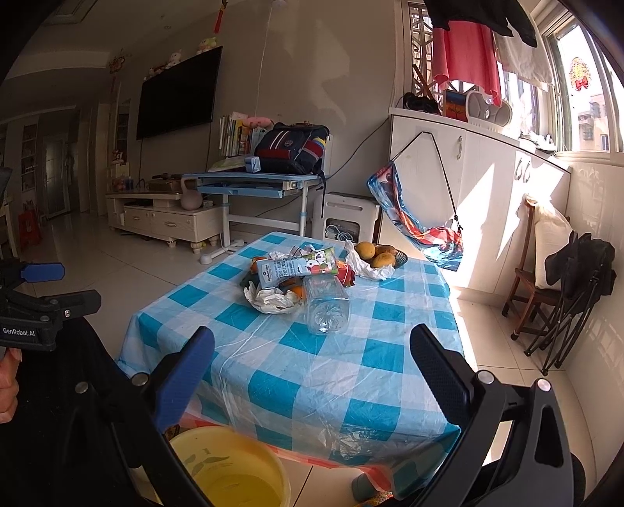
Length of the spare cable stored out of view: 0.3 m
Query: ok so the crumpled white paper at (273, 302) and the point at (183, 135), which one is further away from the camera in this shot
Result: the point at (183, 135)
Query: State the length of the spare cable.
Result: 0.3 m
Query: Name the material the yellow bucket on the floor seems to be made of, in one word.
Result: Plastic
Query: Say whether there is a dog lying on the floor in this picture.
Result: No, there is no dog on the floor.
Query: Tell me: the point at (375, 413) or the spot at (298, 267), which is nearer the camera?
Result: the point at (375, 413)
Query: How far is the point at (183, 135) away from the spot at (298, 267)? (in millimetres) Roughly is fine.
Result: 2091 millimeters
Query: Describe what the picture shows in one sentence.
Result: A gripper reaches toward a table with a blue and white checkered cover holding a clear jar, wrappers and some round brown items, in a sunlit room with a wall-mounted TV, a desk and white cabinets.
